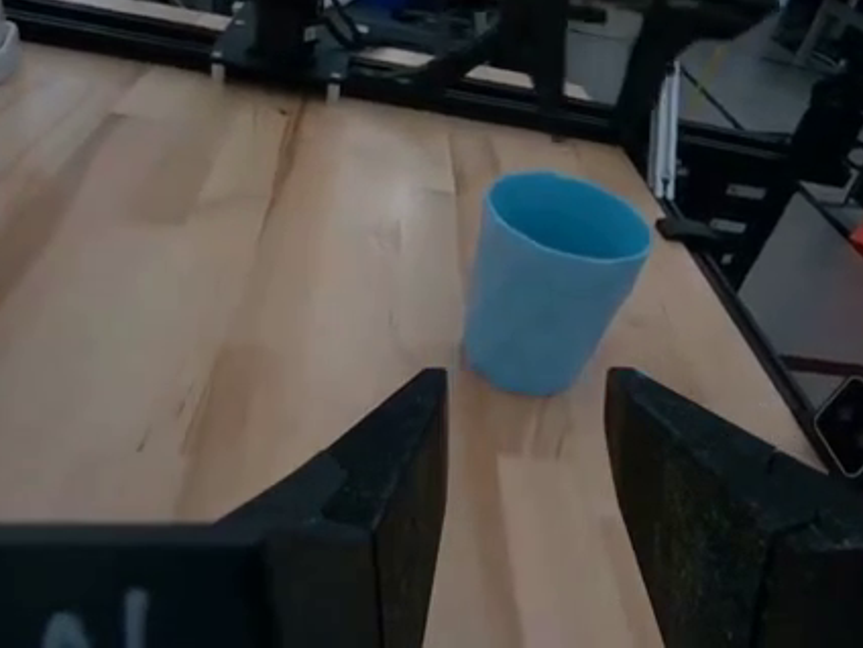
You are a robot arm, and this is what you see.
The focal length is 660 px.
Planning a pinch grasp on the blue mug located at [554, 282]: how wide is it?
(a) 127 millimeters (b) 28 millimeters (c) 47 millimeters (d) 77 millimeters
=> d
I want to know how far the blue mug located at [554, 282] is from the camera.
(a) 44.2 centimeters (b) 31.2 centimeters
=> b
